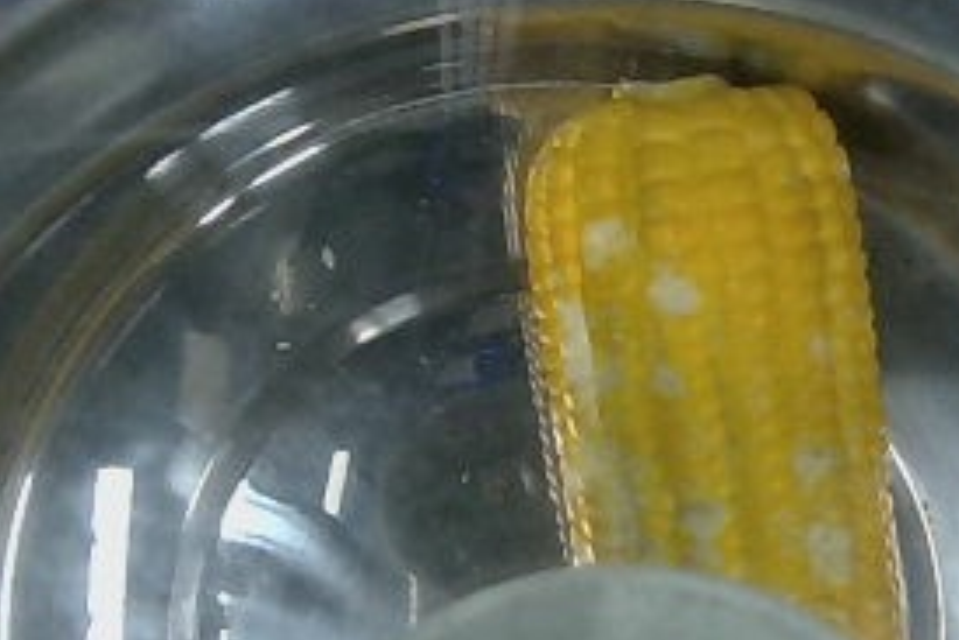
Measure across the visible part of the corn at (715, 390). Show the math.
True span ~ 4.9 cm
Edges: (544, 407), (879, 375)
Apparent span = sqrt((879 - 544)**2 + (407 - 375)**2) = 337 px
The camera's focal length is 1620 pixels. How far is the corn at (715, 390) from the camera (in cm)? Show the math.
Depth = focal length * true span / apparent span = 1620 * 4.9 / 337 = 23.6 cm
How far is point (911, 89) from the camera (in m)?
0.21
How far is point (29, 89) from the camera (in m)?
0.20
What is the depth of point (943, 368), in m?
0.26
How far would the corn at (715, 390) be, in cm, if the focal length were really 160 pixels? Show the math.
Depth = focal length * true span / apparent span = 160 * 4.9 / 337 = 2.3 cm
